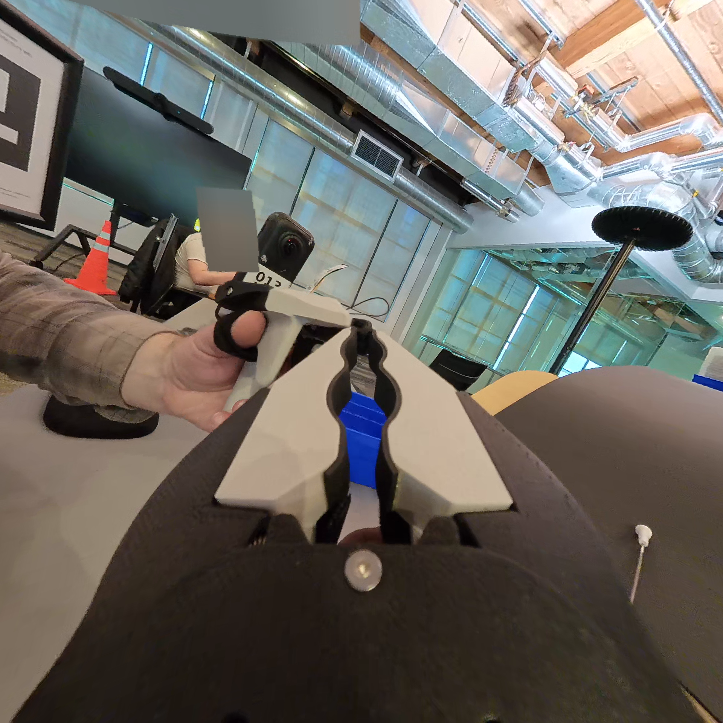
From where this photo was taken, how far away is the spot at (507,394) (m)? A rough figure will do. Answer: 0.4 m
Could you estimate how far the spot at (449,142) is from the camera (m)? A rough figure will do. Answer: 3.1 m
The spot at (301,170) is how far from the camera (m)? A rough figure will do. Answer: 4.6 m
